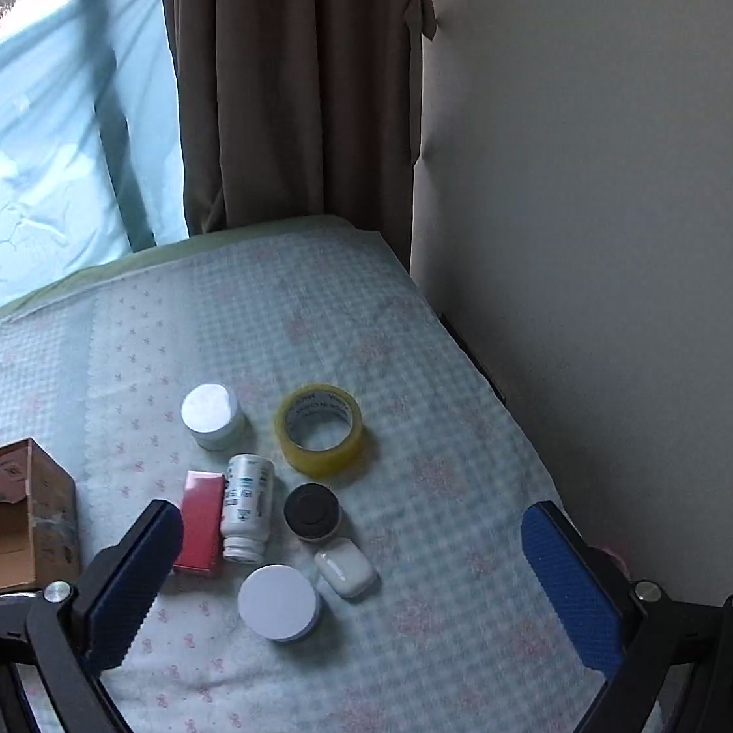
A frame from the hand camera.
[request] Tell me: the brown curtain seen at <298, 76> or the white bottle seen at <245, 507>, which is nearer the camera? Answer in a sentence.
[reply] The white bottle is the nearer one.
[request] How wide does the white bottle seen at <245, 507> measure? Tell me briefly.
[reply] About 4.9 cm, judging by the image.
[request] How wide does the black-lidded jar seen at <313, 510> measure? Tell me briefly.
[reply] About 5.9 cm across.
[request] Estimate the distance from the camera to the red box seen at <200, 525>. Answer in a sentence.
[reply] That's 36.0 cm.
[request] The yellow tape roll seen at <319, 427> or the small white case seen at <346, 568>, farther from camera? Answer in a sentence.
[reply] It's the yellow tape roll.
